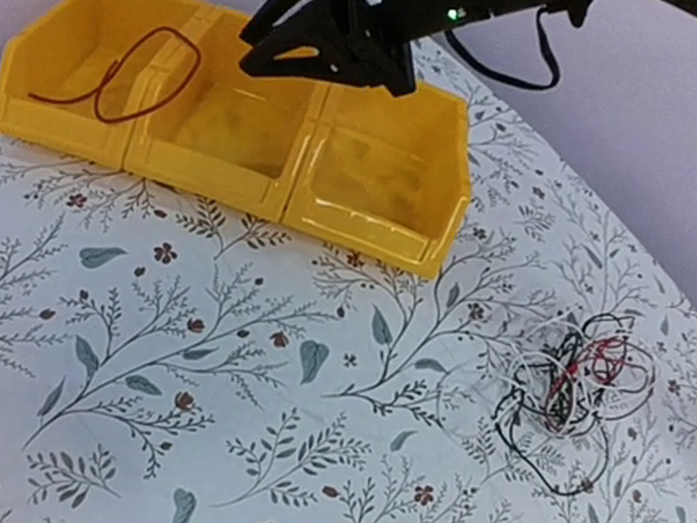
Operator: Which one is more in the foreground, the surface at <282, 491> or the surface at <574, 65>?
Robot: The surface at <282, 491>
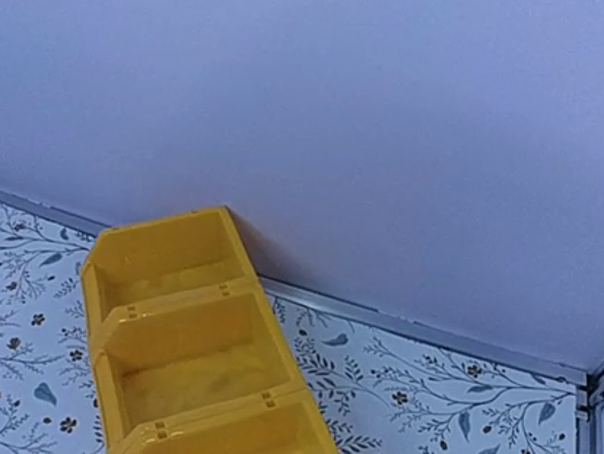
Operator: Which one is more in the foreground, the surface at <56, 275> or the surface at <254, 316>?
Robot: The surface at <254, 316>
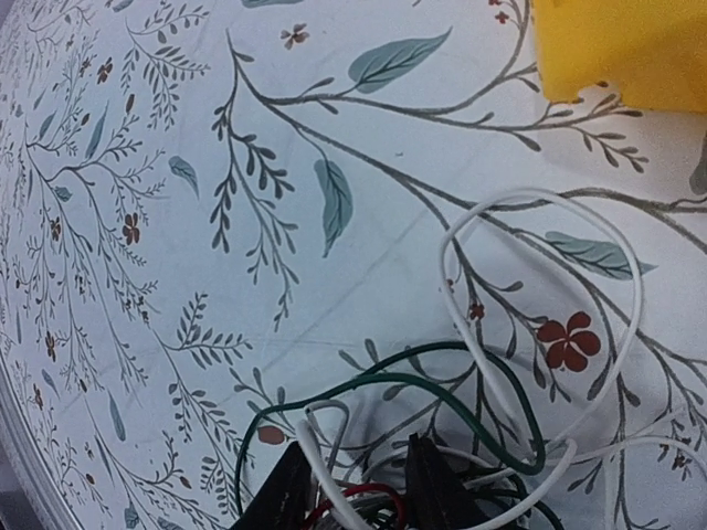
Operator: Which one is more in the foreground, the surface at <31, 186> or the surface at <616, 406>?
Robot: The surface at <616, 406>
